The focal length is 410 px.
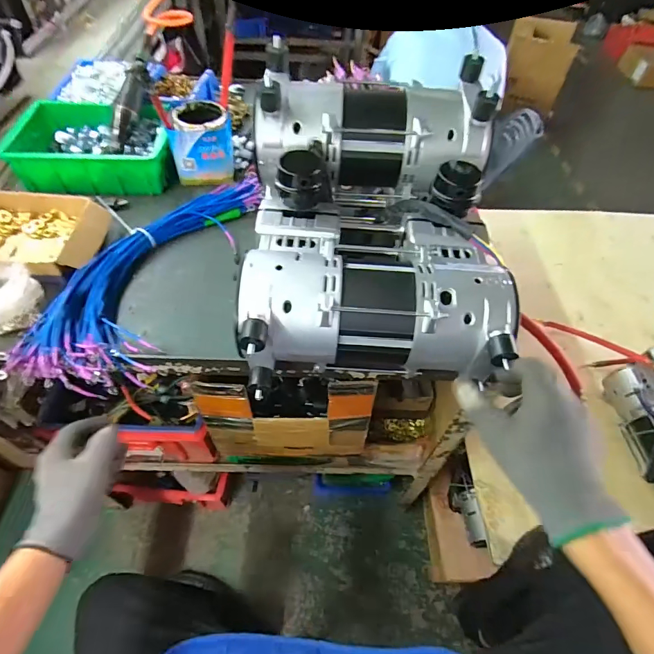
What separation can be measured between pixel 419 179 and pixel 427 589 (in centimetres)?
99.6

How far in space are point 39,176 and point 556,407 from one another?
0.81 metres

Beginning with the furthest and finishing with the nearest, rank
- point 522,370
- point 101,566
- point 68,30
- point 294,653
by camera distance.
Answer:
point 68,30
point 101,566
point 294,653
point 522,370

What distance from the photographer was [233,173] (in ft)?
2.39

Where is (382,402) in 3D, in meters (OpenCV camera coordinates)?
(0.107, 0.148, 0.794)

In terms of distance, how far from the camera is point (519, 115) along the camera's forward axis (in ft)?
4.87

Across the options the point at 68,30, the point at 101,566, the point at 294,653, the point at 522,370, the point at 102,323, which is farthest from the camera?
the point at 68,30

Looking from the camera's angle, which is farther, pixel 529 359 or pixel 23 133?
pixel 23 133

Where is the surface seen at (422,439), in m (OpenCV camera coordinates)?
(0.194, 0.229, 0.827)

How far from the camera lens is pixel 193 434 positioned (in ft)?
2.35

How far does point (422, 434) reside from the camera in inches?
32.66

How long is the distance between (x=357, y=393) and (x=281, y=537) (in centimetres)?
70.0

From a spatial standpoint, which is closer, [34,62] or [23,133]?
[23,133]

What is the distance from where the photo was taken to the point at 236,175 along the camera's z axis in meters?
0.75

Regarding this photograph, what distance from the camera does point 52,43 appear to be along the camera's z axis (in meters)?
1.09

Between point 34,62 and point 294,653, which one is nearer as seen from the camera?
point 294,653

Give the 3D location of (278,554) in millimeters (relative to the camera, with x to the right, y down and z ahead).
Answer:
(-125, 592, 1059)

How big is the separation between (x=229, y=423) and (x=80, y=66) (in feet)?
2.59

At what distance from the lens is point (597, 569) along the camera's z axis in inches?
11.91

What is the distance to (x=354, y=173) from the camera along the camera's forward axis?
72.3cm

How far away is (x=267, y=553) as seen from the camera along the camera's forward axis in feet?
3.46

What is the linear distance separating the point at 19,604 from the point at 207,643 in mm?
216
